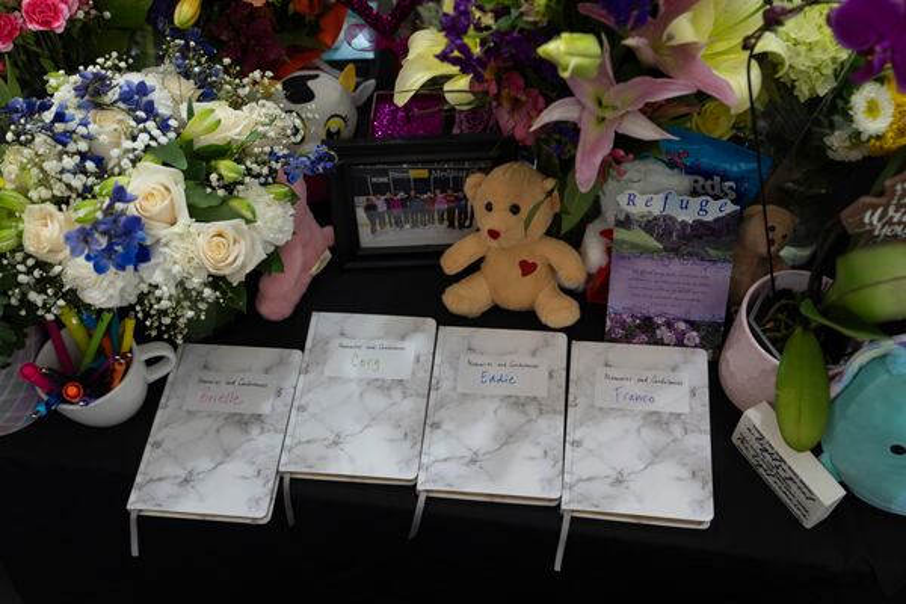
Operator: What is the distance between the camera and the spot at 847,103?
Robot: 1.4 meters
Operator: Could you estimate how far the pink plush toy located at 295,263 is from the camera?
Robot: 1.6 meters
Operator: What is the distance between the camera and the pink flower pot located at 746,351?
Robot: 1.5 meters
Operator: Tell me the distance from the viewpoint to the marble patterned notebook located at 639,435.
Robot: 1.5 meters
